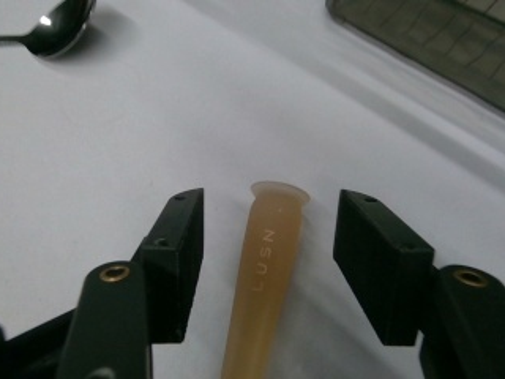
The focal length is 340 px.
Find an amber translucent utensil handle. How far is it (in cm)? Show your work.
Position in the image: (261, 285)
Opposite edges: (236, 277), (288, 286)
Size in the image = sqrt((288 - 236)**2 + (286 - 277)**2) = 53 px
Real size ~ 1.7 cm
Distance from the camera = focal length * real size / size in the image = 340 * 1.7 / 53 = 10.9 cm
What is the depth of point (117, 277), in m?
0.064
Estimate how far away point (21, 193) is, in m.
0.142
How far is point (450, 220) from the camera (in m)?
0.119
